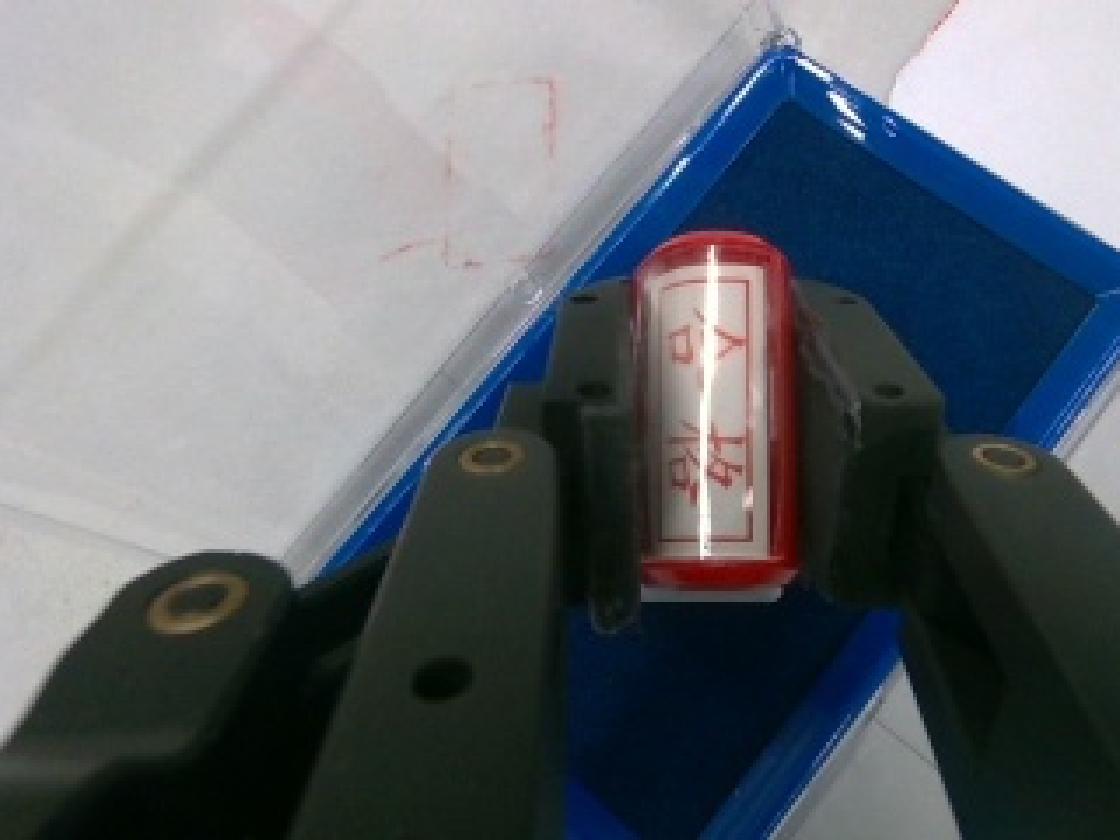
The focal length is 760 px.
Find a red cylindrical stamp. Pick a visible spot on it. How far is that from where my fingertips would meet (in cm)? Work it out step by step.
Where the fingertips would meet: at (688, 387), depth ≈ 10.8 cm
Red cylindrical stamp: at (712, 288), depth ≈ 10.4 cm
Ahead = object depth − fingertip depth = 10.4 − 10.8 = -0.4 cm
Right of the fingertips ≈ 0.3 cm
Down from the fingertips ≈ -1.3 cm
Straight-line distance = √(ahead² + right² + down²) = √((-0.4)² + 0.3² + (-1.3)²) = 1.4 cm
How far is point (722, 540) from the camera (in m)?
0.098
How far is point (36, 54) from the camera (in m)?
0.180
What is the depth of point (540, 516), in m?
0.071
